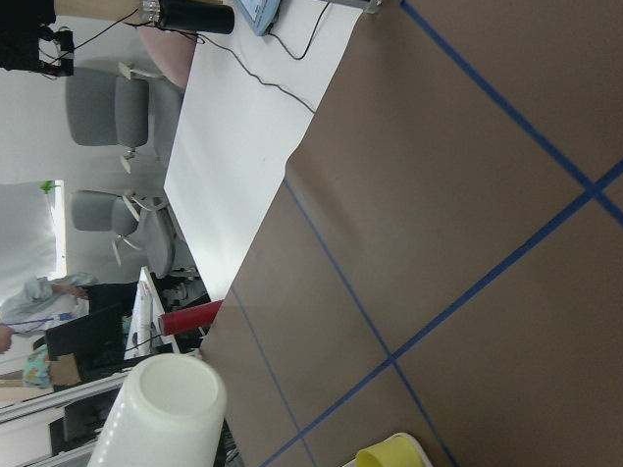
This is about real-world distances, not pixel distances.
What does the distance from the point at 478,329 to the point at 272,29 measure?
798 mm

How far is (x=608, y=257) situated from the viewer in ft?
1.461

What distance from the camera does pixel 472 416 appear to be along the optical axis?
2.002 ft

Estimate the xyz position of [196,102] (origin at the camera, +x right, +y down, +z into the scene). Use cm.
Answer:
(-36.0, -41.1, 142.4)

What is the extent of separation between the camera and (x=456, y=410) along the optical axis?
63.1 cm

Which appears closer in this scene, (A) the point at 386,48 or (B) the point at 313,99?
(A) the point at 386,48

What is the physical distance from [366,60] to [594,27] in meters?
0.312

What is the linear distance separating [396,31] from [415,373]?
49.2cm

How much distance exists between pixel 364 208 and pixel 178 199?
1.126 m

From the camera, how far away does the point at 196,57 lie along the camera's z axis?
1.375m

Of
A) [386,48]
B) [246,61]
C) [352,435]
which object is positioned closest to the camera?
[386,48]

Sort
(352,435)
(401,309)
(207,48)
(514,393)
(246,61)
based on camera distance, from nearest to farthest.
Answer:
(514,393)
(401,309)
(352,435)
(246,61)
(207,48)

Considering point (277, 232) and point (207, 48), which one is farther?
point (207, 48)

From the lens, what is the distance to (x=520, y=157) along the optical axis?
50.3cm

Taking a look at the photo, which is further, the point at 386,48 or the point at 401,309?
the point at 401,309

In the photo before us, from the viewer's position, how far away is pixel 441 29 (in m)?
0.559

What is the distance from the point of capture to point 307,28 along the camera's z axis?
93.2 cm

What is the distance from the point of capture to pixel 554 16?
0.451 meters

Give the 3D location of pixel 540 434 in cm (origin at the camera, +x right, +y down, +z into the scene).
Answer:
(27.0, 23.7, 53.3)

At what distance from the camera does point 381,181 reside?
681 millimetres

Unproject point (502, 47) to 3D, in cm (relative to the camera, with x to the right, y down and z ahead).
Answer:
(21.2, -20.6, 49.9)

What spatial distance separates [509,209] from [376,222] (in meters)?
0.223

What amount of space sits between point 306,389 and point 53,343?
144.1 cm
